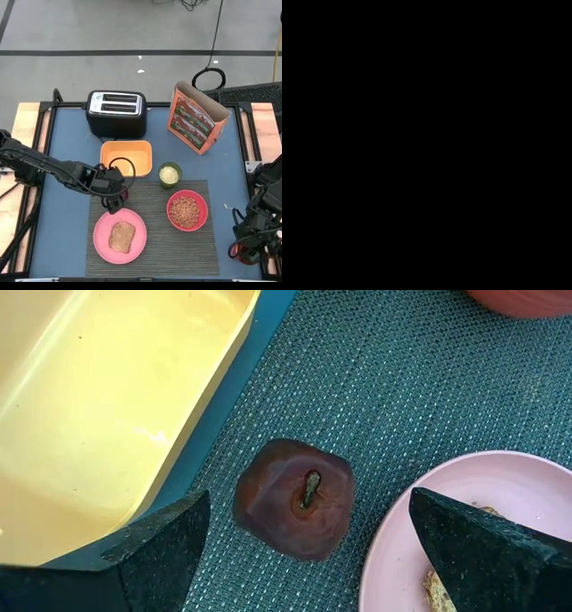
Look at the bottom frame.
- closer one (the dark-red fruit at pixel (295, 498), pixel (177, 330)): The dark-red fruit at pixel (295, 498)
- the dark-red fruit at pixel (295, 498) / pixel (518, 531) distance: 8 centimetres
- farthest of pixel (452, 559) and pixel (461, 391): Pixel (461, 391)
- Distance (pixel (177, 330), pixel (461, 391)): 22 centimetres
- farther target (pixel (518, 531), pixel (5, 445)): Pixel (5, 445)
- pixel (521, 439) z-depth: 23 centimetres
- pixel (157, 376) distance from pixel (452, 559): 20 centimetres
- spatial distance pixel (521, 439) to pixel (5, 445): 37 centimetres
